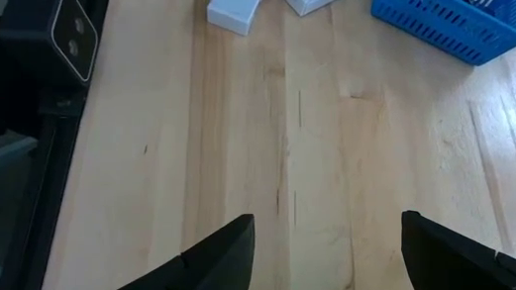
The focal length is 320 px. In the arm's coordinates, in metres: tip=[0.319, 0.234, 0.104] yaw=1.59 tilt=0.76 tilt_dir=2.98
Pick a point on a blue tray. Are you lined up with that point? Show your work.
Blue tray: at (460, 24)
Going straight down, the gripper lands at: (290, 267)
Error right in the image ≈ 0.146 m
Error up in the image ≈ 0.212 m
Image right, in the arm's axes = (cos(yaw), sin(yaw)) = (cos(1.59), sin(1.59)) = (-0.019, 1.000)
Image up, in the arm's axes = (-sin(yaw), cos(yaw)) = (-1.000, -0.019)
Move = error right × image right + error up × image up = 0.146 × (-0.019, 1.000) + 0.212 × (-1.000, -0.019) = (-0.215, 0.142) m
New position = tip + move = (0.319, 0.234) + (-0.215, 0.142) = (0.104, 0.376) m
Distance to move = √((-0.215)² + 0.142²) = 0.258 m
Lined up (within 0.02 m)? 0.258 ≥ 0.02, so no
